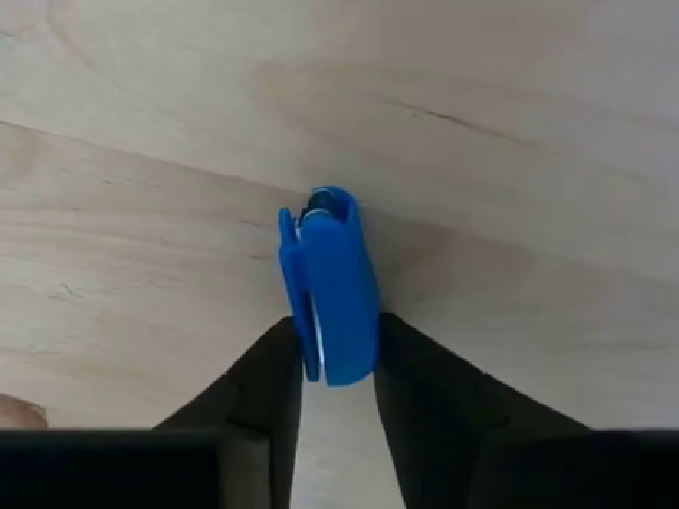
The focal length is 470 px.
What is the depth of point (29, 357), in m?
0.140
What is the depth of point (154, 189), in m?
0.103
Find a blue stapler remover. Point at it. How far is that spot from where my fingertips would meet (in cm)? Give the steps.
Where the fingertips would meet: pixel (335, 332), depth ≈ 10.9 cm
Blue stapler remover: pixel (330, 285), depth ≈ 8.4 cm
Forward = object depth − fingertip depth = 8.4 − 10.9 = -2.5 cm
Right of the fingertips ≈ -0.3 cm
Down from the fingertips ≈ -1.3 cm
Distance = √(forward² + right² + down²) = √((-2.5)² + (-0.3)² + (-1.3)²) = 2.8 cm
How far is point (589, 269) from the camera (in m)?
0.092
